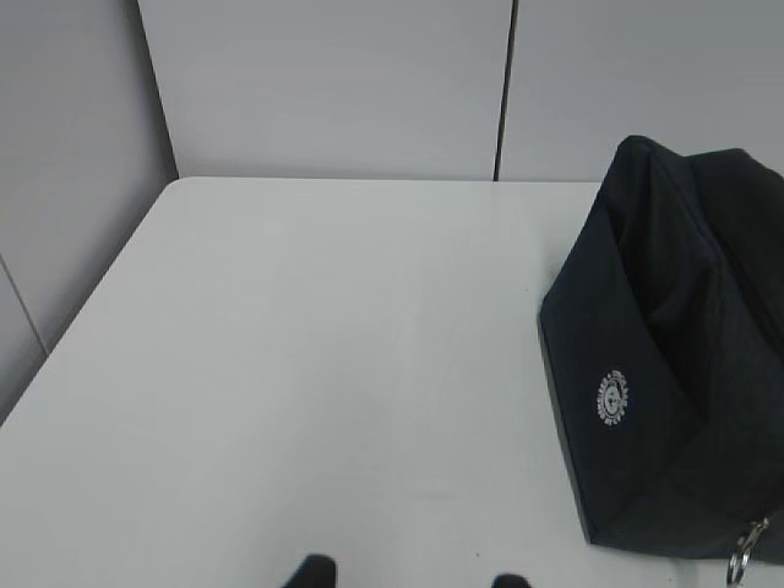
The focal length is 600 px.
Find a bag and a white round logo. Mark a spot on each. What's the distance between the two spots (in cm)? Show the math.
Bag: at (663, 312), depth ~ 36.3 cm
White round logo: at (614, 391), depth ~ 39.8 cm
Difference across the image ~ 5.6 cm
Depth difference = 39.8 - 36.3 = 3.5 cm
Distance = sqrt(difference across the image**2 + depth difference**2) = sqrt(5.6**2 + 3.5**2) = 6.6 cm
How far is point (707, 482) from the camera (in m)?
0.332
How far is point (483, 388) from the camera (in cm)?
48.7
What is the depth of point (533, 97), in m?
0.670
